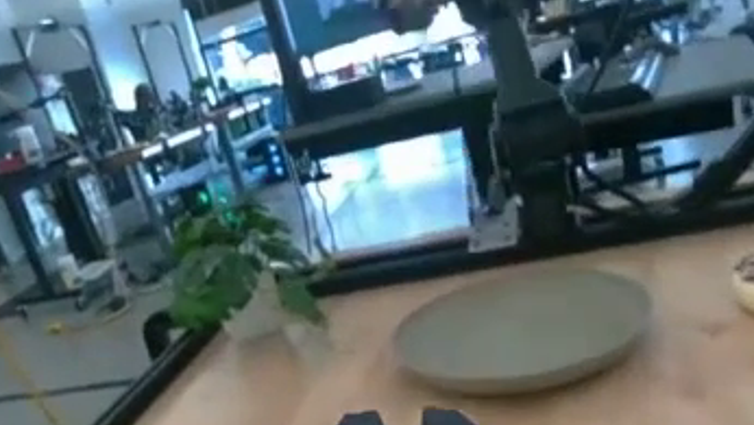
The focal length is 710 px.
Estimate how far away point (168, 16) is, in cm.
492.1
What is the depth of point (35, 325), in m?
3.969
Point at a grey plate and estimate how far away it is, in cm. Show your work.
Position in the image: (524, 330)
Edges: (398, 356), (653, 310)
Apparent size = √((653 − 398)² + (356 − 310)²) = 259 px
True size ≈ 18.9 cm
Distance from the camera = focal length × true size / apparent size = 710 × 18.9 / 259 = 51.8 cm
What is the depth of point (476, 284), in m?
0.646
